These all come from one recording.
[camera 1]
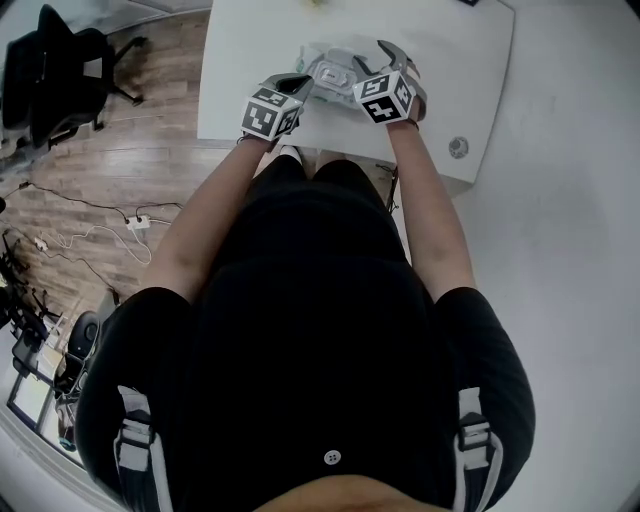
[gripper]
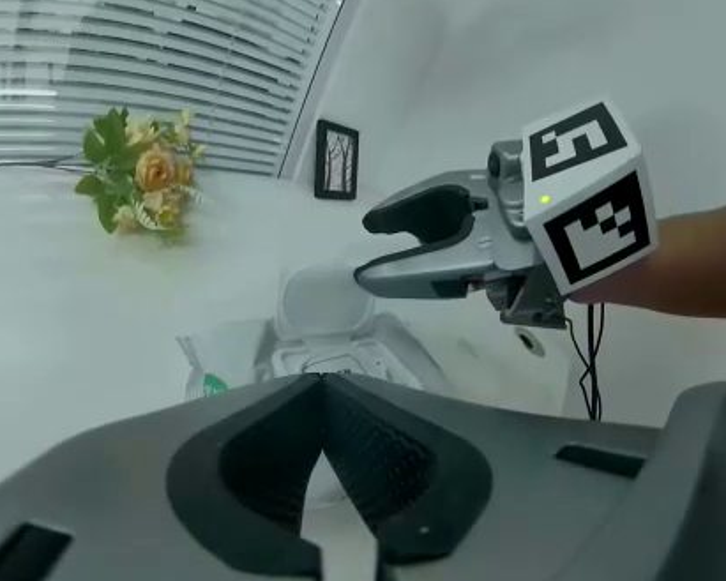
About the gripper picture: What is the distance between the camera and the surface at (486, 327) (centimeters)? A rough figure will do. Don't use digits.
Thirty-eight centimetres.
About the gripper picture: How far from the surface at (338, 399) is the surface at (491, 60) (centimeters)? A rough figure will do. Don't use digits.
Seventy-one centimetres.
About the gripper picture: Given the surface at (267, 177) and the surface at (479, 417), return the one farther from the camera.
The surface at (267, 177).
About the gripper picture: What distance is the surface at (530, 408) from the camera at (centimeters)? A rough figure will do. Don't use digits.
Twenty-eight centimetres.
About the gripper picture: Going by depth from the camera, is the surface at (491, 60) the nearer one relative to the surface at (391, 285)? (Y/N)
N.
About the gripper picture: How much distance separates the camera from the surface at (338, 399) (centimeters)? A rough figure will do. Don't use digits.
Ten centimetres.
